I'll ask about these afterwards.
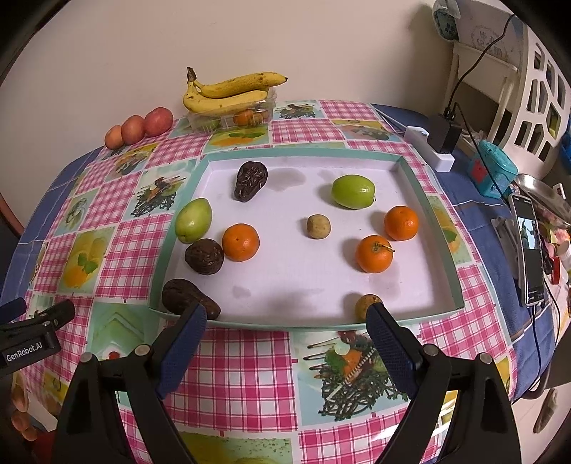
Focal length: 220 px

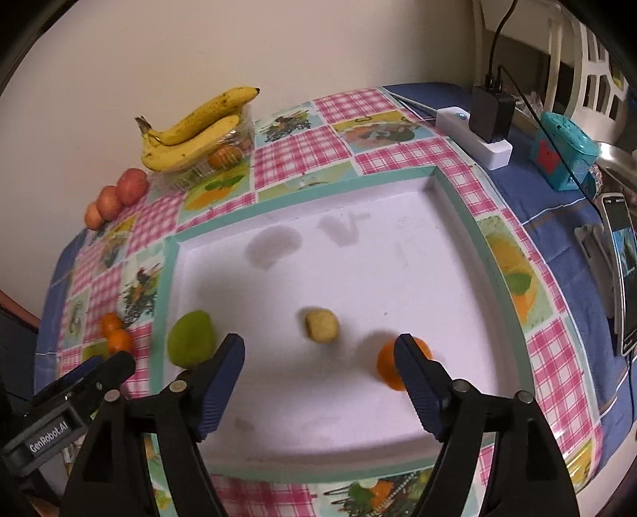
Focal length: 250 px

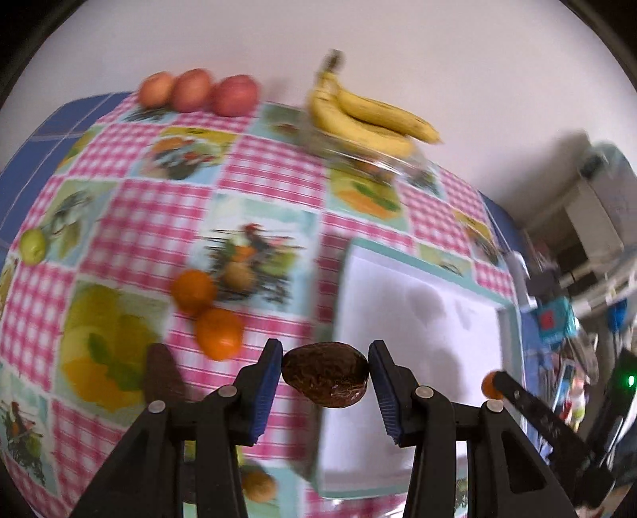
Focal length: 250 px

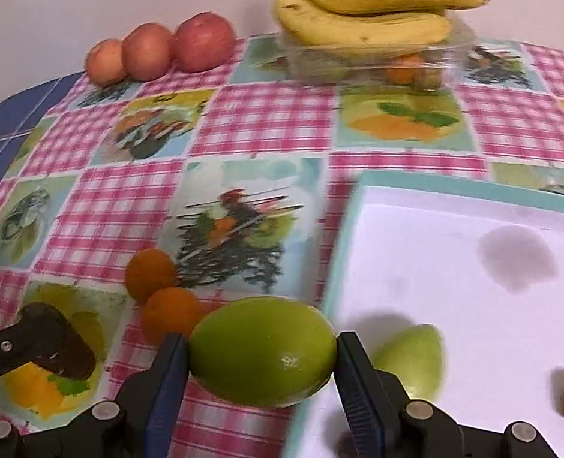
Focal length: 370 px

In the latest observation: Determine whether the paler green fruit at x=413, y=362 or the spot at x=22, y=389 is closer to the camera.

the paler green fruit at x=413, y=362

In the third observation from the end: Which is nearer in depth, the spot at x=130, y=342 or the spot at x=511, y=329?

the spot at x=511, y=329

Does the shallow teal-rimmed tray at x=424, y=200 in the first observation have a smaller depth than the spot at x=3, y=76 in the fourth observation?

yes

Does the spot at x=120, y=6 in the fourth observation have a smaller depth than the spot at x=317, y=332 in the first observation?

no

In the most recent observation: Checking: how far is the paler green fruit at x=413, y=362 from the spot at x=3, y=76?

82 cm

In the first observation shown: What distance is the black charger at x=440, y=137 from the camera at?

27 cm

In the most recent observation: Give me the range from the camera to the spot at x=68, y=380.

20 cm

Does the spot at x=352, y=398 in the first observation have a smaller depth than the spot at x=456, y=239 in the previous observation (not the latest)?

yes

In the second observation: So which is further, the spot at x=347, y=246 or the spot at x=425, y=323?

the spot at x=347, y=246

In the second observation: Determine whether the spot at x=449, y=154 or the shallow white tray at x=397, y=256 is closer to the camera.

the shallow white tray at x=397, y=256

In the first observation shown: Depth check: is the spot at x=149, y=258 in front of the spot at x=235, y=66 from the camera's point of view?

yes

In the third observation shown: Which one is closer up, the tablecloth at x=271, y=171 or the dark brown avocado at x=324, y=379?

the dark brown avocado

